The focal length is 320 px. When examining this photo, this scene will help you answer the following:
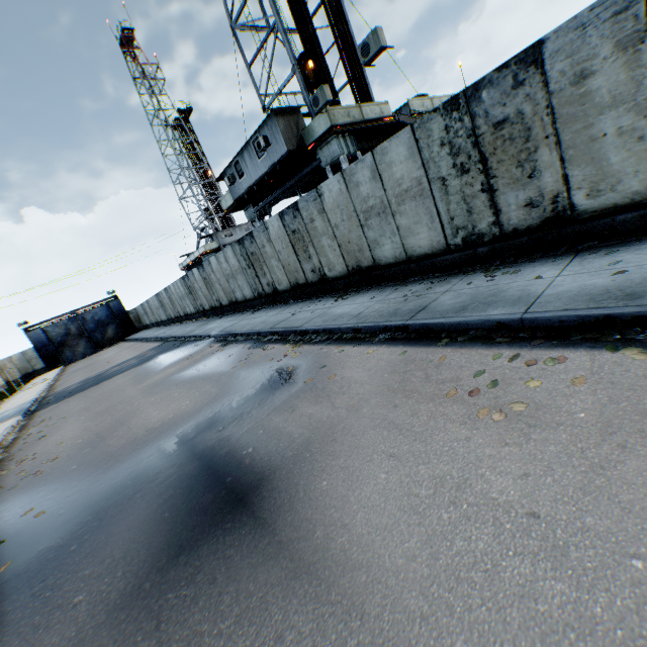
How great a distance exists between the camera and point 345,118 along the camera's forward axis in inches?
586

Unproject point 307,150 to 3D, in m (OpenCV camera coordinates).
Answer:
(-0.78, -8.62, 16.08)

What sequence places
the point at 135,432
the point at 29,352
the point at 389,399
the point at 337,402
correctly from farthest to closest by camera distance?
the point at 29,352 → the point at 135,432 → the point at 337,402 → the point at 389,399

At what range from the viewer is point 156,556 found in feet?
9.95

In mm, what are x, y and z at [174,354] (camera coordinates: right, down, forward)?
(-6730, 1392, 14602)

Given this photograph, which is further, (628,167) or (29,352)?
(29,352)

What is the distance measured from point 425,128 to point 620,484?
23.5ft

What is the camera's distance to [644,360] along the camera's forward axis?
115 inches

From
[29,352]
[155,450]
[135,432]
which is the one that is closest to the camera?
[155,450]

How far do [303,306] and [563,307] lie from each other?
849 cm

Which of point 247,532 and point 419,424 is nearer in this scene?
point 247,532

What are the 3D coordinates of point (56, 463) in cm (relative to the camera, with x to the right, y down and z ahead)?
(-556, 291, 673)

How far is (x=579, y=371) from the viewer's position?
10.3 feet

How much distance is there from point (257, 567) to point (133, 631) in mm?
982

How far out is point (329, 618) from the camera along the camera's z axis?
196cm

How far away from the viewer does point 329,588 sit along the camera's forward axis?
2123 millimetres

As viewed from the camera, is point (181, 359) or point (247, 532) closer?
point (247, 532)

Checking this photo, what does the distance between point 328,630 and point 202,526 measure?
176 centimetres

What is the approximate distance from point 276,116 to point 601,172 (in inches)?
543

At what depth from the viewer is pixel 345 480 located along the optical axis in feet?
9.81

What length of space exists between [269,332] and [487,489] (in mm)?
8283

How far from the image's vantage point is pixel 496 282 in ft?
19.3

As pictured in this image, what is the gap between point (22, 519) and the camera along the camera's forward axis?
489cm
